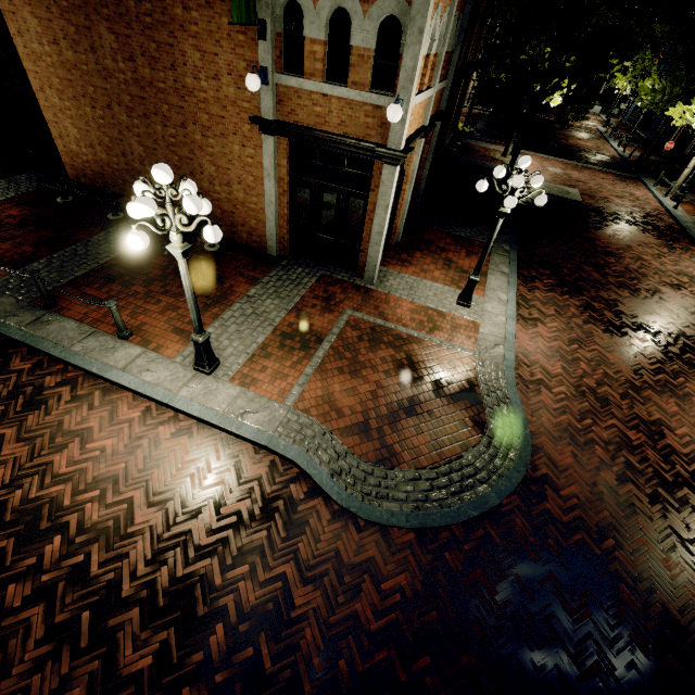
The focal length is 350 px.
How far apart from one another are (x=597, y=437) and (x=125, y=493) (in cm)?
849

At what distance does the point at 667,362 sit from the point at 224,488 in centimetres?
1094

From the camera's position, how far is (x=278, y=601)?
14.5 ft

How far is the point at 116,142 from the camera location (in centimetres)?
980

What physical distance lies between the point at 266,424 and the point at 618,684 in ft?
19.0

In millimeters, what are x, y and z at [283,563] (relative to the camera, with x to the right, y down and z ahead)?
(-866, 2939, 4738)

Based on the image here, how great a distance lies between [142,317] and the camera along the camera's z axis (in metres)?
7.66

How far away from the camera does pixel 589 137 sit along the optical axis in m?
31.6

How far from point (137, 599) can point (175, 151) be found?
995 cm

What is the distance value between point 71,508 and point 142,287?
206 inches

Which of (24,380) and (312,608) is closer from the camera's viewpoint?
(312,608)

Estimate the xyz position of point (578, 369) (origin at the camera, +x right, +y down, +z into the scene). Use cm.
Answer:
(555, 54, 835)

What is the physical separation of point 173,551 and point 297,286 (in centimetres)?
635

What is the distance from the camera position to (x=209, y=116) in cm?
838

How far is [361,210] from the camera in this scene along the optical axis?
29.1 ft

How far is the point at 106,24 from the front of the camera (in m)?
7.90

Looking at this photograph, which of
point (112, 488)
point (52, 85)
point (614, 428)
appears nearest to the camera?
point (112, 488)

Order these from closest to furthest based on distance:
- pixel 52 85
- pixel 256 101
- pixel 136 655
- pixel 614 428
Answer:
pixel 136 655 → pixel 614 428 → pixel 256 101 → pixel 52 85

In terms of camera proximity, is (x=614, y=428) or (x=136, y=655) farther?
(x=614, y=428)

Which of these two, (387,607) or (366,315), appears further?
(366,315)

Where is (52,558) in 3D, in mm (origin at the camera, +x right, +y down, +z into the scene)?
(-3788, 2714, 4465)

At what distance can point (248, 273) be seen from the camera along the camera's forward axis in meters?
9.38

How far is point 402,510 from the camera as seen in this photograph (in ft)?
17.7
